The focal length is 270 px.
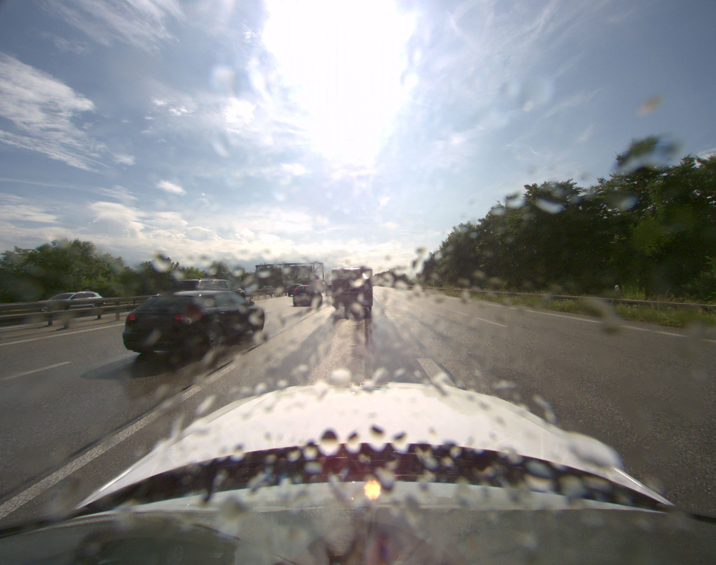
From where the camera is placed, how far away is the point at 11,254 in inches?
1449

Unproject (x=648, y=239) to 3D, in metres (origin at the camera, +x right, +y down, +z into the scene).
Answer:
(13.88, -2.02, 13.02)

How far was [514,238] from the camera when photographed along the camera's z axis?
73.0 feet

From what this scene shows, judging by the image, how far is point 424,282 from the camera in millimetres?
58731

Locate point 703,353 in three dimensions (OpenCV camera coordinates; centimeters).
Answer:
(694, 146, 546)

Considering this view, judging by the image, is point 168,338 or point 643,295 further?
point 643,295

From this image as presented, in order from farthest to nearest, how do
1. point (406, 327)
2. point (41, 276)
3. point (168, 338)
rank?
point (41, 276) → point (406, 327) → point (168, 338)

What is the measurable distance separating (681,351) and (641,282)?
9.42 metres

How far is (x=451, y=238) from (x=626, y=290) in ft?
86.3

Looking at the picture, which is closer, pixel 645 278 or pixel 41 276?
pixel 645 278

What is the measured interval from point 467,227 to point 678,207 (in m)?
25.5

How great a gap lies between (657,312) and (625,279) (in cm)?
525

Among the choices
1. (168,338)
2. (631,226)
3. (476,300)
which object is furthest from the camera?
(476,300)

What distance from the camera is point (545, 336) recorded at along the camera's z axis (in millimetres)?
7176

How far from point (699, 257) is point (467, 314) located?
11.0 meters

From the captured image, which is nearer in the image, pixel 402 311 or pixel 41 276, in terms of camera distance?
pixel 402 311

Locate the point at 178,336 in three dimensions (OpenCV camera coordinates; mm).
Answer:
(-3605, 1066, 5241)

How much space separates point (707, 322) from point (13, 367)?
17.0 meters

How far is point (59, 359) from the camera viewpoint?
18.6 feet

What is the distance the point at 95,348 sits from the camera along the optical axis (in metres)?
6.64

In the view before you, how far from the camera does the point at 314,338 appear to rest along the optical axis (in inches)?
297

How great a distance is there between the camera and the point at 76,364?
17.5ft

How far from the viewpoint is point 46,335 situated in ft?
28.1
